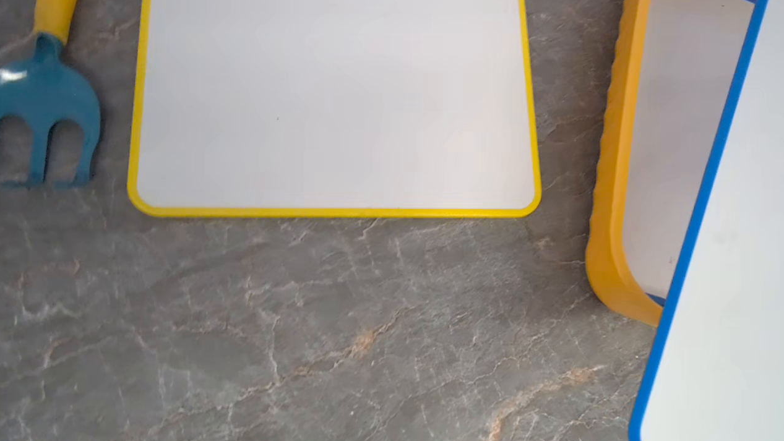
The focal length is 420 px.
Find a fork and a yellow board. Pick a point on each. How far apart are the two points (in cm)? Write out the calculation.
Fork: at (39, 101), depth ≈ 28.1 cm
Yellow board: at (337, 82), depth ≈ 32.6 cm
Gap across the image ≈ 19.3 cm
Depth gap = 32.6 - 28.1 = 4.5 cm
Straight-line distance = √(gap across the image² + depth gap²) = √(19.3² + 4.5²) = 19.8 cm
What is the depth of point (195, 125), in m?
0.30
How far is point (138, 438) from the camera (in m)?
0.27
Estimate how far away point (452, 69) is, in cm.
34.5
